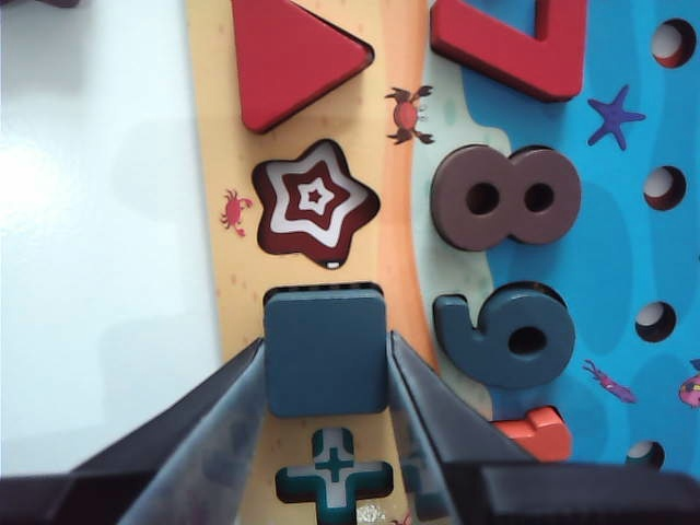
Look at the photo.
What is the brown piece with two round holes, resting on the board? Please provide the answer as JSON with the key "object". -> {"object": "a puzzle piece shaped like the number 8"}
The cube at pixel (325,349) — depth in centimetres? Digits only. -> 11.7
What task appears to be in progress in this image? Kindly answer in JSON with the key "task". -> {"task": "using a gripper to place a block into, or remove it from, a shape puzzle board"}
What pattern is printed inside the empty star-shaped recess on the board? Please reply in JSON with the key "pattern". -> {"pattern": "nested star outlines in dark red and white"}
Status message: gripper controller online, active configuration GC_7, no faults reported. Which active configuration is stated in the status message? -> The active configuration is GC_7.
